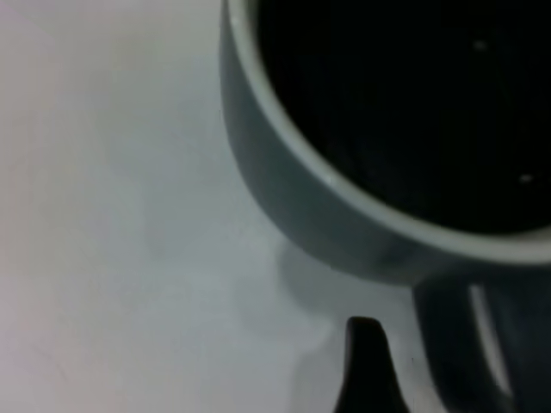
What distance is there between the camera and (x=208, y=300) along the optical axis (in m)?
0.17

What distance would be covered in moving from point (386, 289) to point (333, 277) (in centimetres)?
1.8

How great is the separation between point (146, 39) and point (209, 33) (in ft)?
0.07

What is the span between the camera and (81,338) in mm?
173

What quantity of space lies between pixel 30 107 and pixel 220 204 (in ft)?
0.24

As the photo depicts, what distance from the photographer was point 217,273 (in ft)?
0.58

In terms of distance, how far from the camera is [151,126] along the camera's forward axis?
7.05 inches

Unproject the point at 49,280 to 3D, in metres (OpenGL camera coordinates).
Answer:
(-0.073, -0.023, -0.174)

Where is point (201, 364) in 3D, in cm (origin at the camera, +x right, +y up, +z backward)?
(-2.3, -5.1, -17.3)

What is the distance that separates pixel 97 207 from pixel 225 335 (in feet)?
0.20

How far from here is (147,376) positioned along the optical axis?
17.2cm

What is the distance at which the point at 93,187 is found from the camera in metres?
0.18

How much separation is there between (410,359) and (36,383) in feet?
0.40

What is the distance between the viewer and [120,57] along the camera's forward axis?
0.18 m

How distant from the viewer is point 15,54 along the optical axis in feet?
0.59

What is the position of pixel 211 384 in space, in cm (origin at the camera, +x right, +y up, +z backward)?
(-1.9, -5.7, -17.3)

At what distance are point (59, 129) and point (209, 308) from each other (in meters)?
0.08

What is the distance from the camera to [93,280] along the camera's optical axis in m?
0.17
